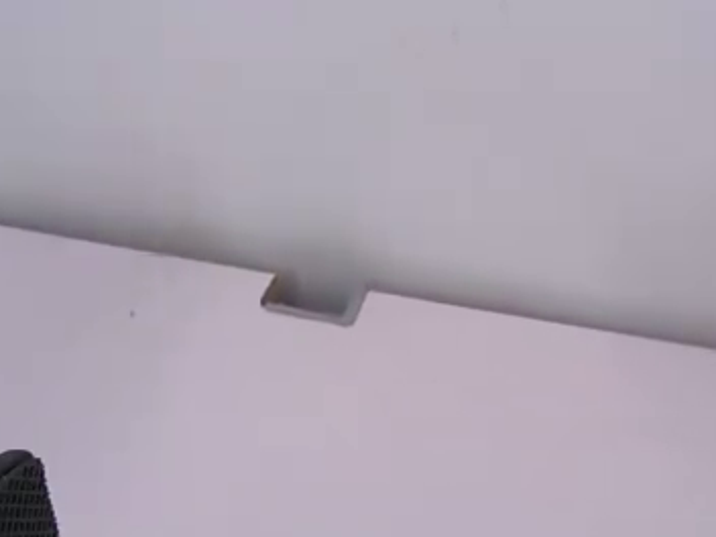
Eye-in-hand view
### How far away from the viewer does the surface at (92, 84) sit, in cm? Number only.
51.0

### How far is the surface at (92, 84) to the surface at (214, 322), in cm? Number only.
16.9

### From where this photo was taken, how far away is the surface at (676, 409), in cm? Number only.
43.8

